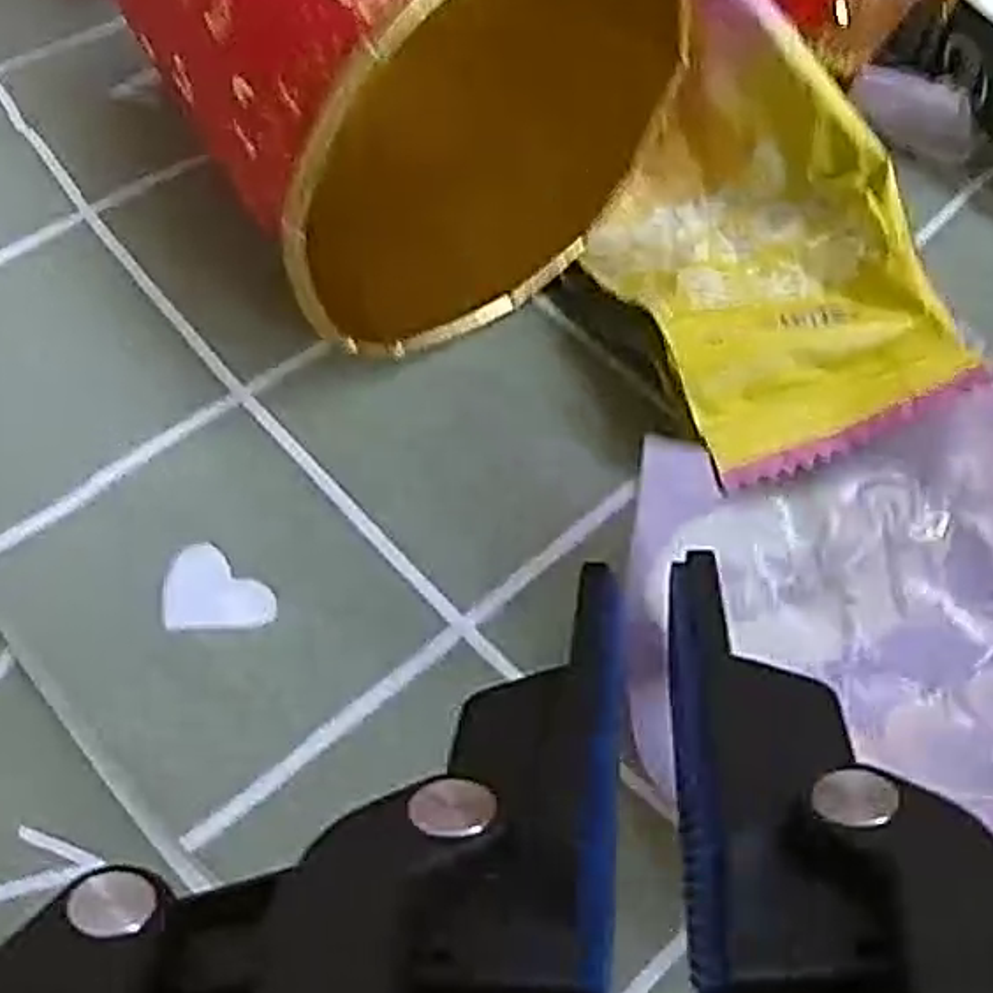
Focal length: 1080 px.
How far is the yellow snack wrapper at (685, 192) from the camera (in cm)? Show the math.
True size: about 5.1 cm
Edge pixels: (583, 259), (839, 91)
Apparent size = sqrt((839 - 583)^2 + (259 - 91)^2) = 306 px
Depth = focal length * true size / apparent size = 1080 * 5.1 / 306 = 18.0 cm
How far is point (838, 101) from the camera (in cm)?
17.3
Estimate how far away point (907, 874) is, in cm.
6.7
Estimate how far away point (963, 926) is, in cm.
6.2
